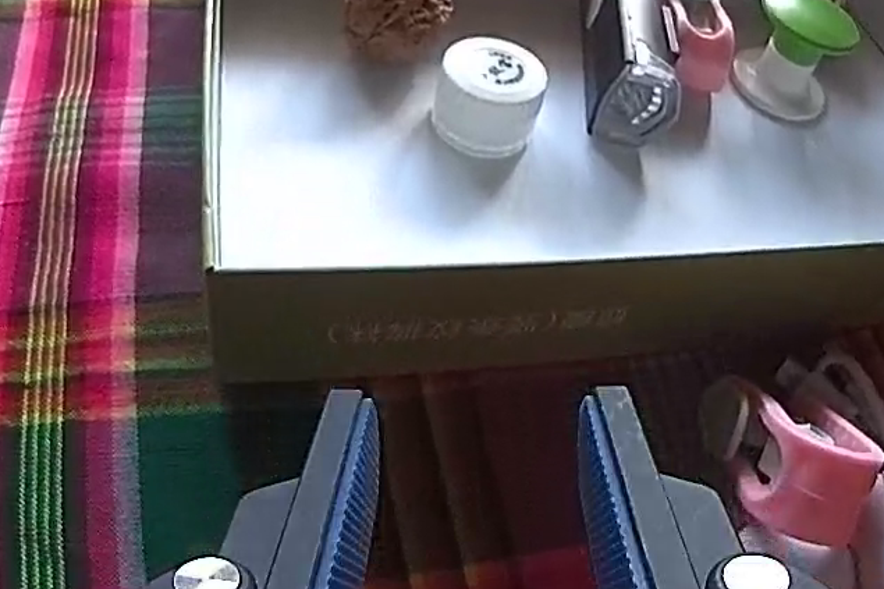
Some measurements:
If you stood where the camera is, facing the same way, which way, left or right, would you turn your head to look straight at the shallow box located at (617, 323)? right
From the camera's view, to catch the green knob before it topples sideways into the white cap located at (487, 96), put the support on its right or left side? left
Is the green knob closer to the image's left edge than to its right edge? no
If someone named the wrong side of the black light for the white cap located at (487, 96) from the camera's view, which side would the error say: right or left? right
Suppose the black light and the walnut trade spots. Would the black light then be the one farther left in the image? yes
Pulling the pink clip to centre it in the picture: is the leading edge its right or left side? left
